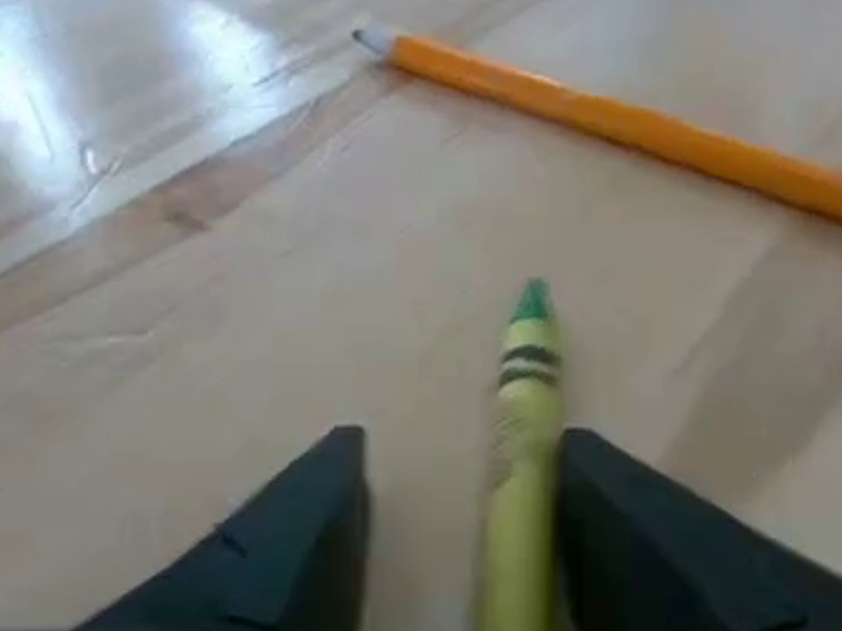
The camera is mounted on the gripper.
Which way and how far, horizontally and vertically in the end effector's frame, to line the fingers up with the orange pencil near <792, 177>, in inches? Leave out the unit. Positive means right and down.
[2.4, -1.3]
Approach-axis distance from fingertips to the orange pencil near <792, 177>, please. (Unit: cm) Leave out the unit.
4.9
